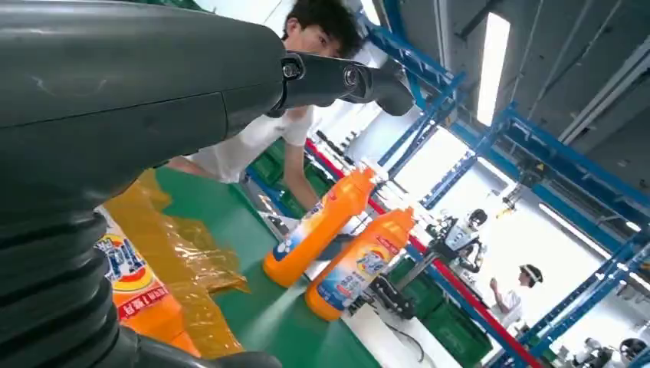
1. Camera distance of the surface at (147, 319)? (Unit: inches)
Roughly 12 inches.
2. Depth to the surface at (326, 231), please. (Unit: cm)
Roughly 62 centimetres.
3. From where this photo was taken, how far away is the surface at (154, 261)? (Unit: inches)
Roughly 17 inches.
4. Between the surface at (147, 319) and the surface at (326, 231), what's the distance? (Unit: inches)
Roughly 14 inches.
